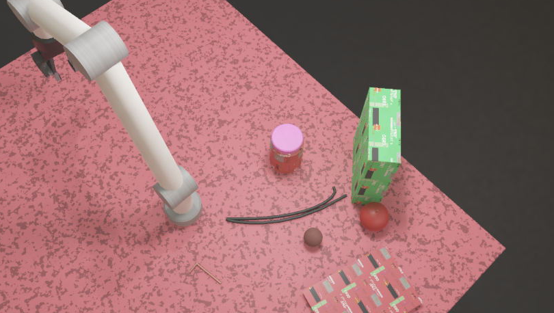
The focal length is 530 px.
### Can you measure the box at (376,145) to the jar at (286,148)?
7.9 inches

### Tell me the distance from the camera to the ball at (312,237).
42.7 inches

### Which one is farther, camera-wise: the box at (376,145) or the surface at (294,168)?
the surface at (294,168)

